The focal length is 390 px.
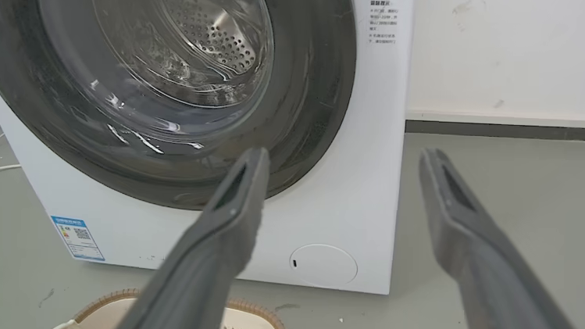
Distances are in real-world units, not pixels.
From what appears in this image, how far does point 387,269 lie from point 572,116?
2.543 feet

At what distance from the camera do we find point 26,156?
2.165ft

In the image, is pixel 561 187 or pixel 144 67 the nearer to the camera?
pixel 144 67

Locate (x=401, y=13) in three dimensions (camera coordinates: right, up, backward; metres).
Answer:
(0.113, 0.159, -0.389)

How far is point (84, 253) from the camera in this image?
0.790 meters

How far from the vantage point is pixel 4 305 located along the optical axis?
782mm

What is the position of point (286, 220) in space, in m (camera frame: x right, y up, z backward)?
(-0.010, -0.087, -0.612)

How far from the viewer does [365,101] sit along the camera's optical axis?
45.9 centimetres

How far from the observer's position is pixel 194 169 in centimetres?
55.7

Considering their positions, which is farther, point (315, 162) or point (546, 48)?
point (546, 48)

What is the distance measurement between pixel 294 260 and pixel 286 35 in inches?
15.48

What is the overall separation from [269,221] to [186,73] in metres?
0.253

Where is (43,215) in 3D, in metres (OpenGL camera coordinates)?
(-0.589, -0.119, -0.984)

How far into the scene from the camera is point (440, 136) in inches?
43.72

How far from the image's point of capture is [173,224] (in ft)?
2.220

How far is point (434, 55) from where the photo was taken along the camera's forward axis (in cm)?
97.9

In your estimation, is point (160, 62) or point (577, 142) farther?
point (577, 142)

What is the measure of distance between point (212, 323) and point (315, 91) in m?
0.372

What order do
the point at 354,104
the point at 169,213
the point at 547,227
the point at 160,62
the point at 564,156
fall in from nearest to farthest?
the point at 354,104
the point at 160,62
the point at 169,213
the point at 547,227
the point at 564,156

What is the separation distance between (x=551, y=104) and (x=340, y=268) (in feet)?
2.576

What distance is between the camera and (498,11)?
2.884 feet

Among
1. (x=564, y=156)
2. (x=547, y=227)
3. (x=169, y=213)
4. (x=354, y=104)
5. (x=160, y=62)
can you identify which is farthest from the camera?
(x=564, y=156)

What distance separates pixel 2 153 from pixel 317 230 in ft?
3.651
